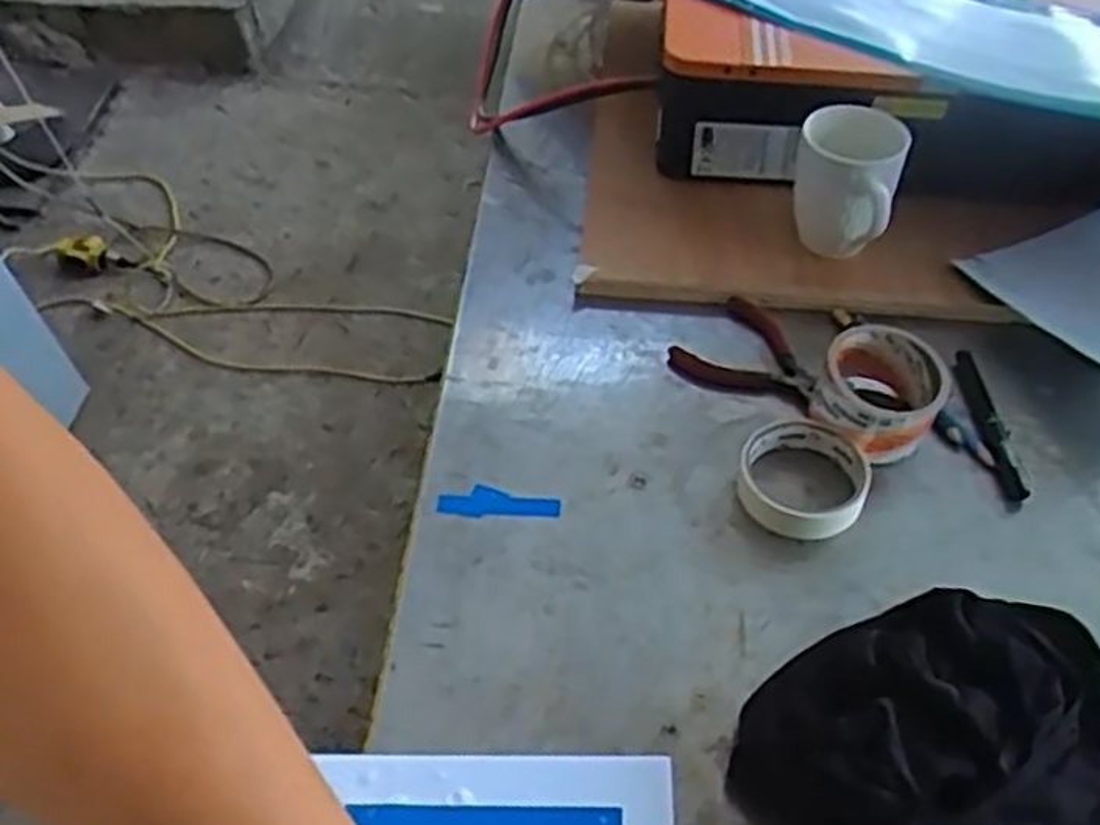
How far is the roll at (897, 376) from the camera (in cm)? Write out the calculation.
Edges: (828, 348), (932, 427)
True size parallel to the image plane ≈ 9.2 cm
Size in the image = √((932 − 828)² + (427 − 348)²) = 131 px
Focal length ≈ 1050 px
Depth = focal length × true size ÷ size in the image = 1050 × 9.2 ÷ 131 = 73.7 cm
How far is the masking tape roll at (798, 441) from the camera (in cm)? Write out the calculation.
Edges: (735, 480), (871, 480)
True size parallel to the image plane ≈ 9.2 cm
Size in the image = 871 − 735 = 136 px
Depth = focal length × true size ÷ size in the image = 1050 × 9.2 ÷ 136 = 71.0 cm
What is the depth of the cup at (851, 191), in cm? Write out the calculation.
Edges: (845, 104), (845, 259)
True size parallel to the image plane ≈ 12.3 cm
Size in the image = 259 − 104 = 155 px
Depth = focal length × true size ÷ size in the image = 1050 × 12.3 ÷ 155 = 83.3 cm
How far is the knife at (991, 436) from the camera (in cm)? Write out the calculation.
Edges: (956, 352), (1023, 502)
True size parallel to the image plane ≈ 11.9 cm
Size in the image = √((1023 − 956)² + (502 − 352)²) = 164 px
Depth = focal length × true size ÷ size in the image = 1050 × 11.9 ÷ 164 = 76.2 cm
